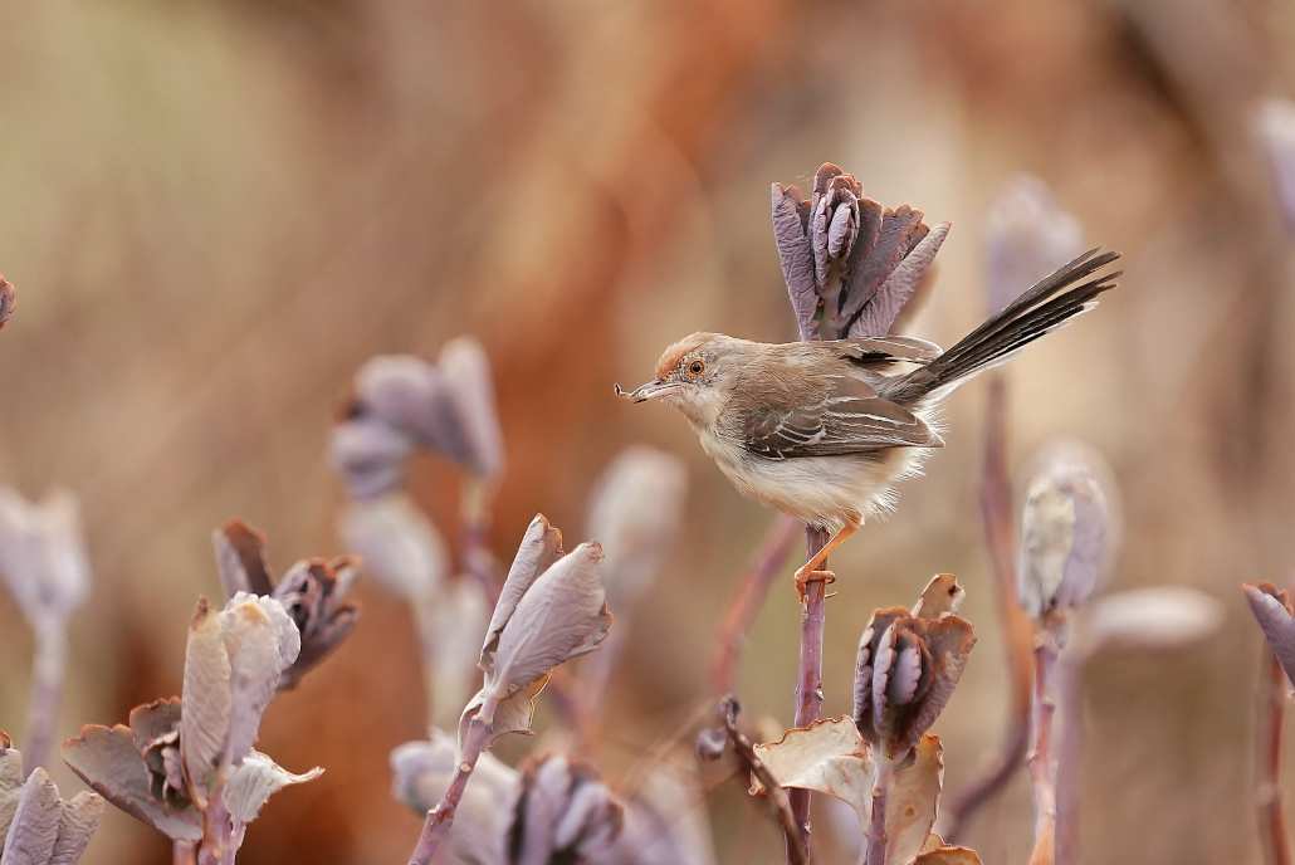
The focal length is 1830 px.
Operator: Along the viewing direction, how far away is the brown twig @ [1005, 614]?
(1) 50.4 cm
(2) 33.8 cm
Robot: (1) 50.4 cm
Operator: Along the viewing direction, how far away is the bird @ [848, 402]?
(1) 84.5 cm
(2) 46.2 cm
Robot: (2) 46.2 cm
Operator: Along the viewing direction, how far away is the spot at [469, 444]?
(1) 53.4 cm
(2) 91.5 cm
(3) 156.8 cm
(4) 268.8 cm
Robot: (1) 53.4 cm
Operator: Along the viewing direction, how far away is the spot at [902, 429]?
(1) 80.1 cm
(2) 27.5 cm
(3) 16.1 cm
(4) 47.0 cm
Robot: (4) 47.0 cm
